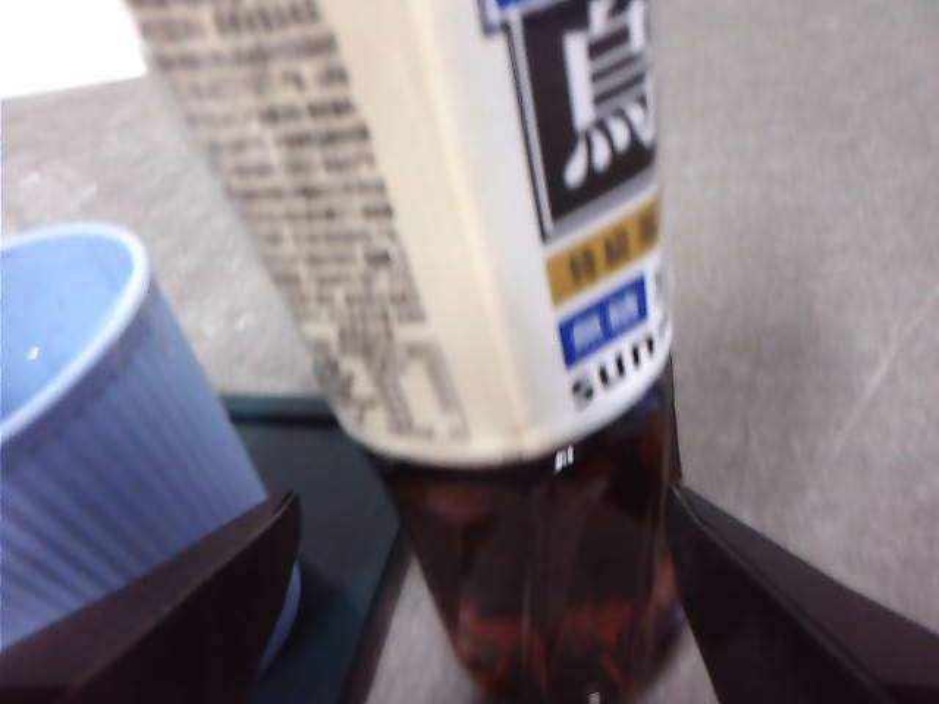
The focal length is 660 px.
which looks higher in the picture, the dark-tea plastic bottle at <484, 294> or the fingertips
The dark-tea plastic bottle at <484, 294>.
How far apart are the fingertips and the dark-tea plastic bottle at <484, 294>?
Approx. 0.054 m.
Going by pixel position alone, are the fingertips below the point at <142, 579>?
No.
